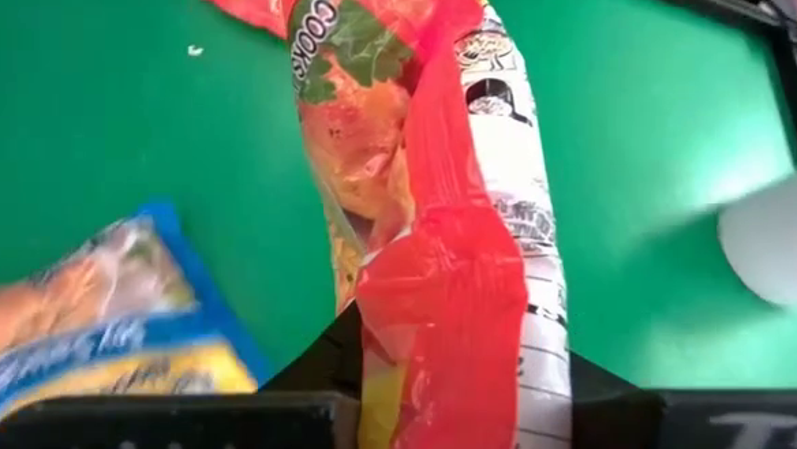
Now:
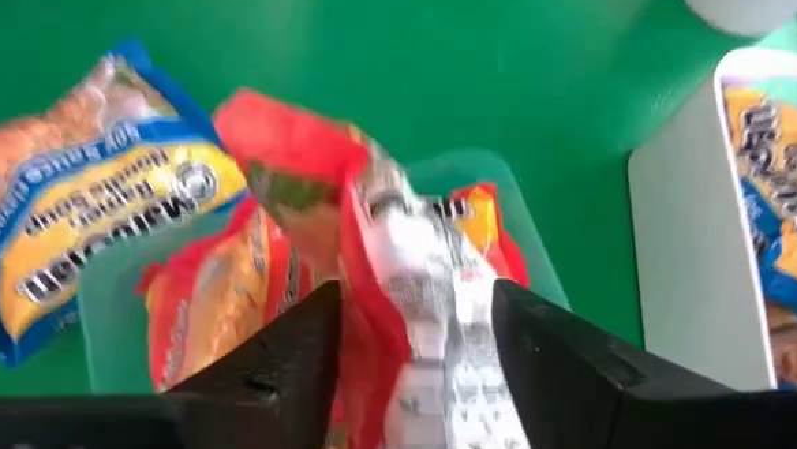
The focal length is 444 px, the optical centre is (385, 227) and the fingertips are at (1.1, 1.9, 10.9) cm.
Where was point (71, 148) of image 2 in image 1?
[58, 339]
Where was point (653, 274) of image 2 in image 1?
out of view
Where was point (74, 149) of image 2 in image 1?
[61, 343]
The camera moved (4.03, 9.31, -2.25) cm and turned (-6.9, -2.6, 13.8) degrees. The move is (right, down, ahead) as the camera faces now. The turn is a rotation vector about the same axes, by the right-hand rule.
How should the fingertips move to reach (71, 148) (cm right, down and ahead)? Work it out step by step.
Same point in image 1: (58, 339)
Lens distortion: small
Without the rotation = (58, 339) rotated by (6.9, 2.6, -13.8) degrees = (125, 349)
Disparity in y = 349 − 148 = 201 px
Pixels from centre = 349 − 227 = 122 px
Depth = (focal length × move down − pixels from centre × move ahead) ÷ disparity = (444 × 9.31 − 122 × (-2.25)) ÷ 201 = (4133.64 − (-274.5)) ÷ 201 = 4408.14 ÷ 201 = 21.9 cm
Right of the camera ≈ -15.7 cm
Down from the camera ≈ -4.0 cm
From the fingertips = (right, down, depth) − fingertips = (-15.7, -4.0, 21.9) − (1.1, 1.9, 10.9) = (-16.8, -5.9, 11.0) cm
Between the fingers? no
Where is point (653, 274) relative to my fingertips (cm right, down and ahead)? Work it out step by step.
Same point in image 1: out of view, so can't triangulate
Estimated depth ≈ 25.0 cm
Right of the camera ≈ 15.3 cm
Down from the camera ≈ 2.7 cm
From the fingertips = (right, down, depth) − fingertips = (15.3, 2.7, 25.0) − (1.1, 1.9, 10.9) = (14.2, 0.8, 14.1) cm
Between the fingers? no
